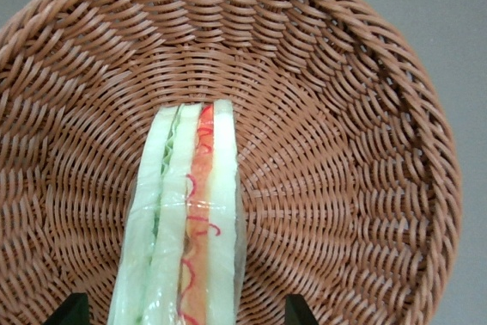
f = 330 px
**Question:** Sweeping your eyes across from the right edge, would the basket @ (350,153) be seen after or before the midpoint?
**Answer:** before

**Question:** Sorting detections by x descending, would the basket @ (350,153) come after or before an object sitting exactly at the image centre?
**Answer:** before

